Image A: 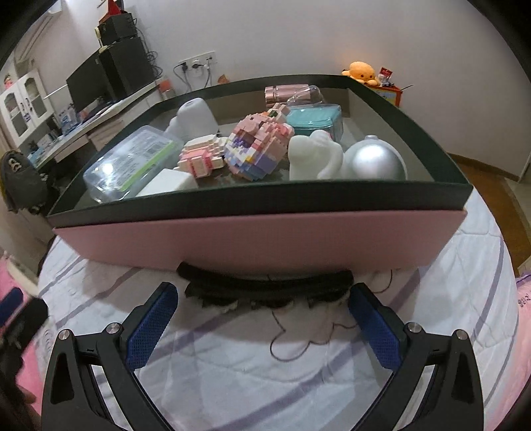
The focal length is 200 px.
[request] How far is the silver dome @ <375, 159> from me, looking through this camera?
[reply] 9 centimeters
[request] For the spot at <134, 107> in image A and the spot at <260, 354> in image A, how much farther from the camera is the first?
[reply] 70 centimeters
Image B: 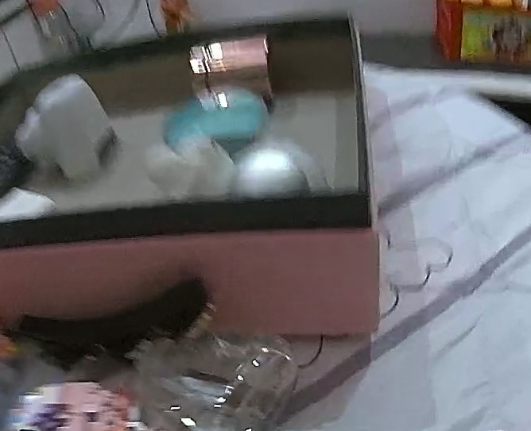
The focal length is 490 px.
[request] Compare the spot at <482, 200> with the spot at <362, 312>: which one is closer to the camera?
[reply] the spot at <362, 312>
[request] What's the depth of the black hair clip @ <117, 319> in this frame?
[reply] 17 centimeters
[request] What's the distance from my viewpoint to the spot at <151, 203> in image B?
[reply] 15 centimeters
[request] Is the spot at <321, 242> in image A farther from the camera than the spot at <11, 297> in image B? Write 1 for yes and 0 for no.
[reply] 0
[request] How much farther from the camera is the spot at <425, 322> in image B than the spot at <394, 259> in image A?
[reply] 10 centimeters
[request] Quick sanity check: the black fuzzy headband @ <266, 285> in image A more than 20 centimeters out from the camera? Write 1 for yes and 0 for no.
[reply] 0
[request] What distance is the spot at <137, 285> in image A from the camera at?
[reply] 13 centimeters
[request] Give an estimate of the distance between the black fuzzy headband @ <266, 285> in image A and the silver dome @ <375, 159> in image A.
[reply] 9 centimeters
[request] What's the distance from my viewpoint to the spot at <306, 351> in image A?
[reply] 9 centimeters
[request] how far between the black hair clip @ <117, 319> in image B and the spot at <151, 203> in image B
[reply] 5 centimeters
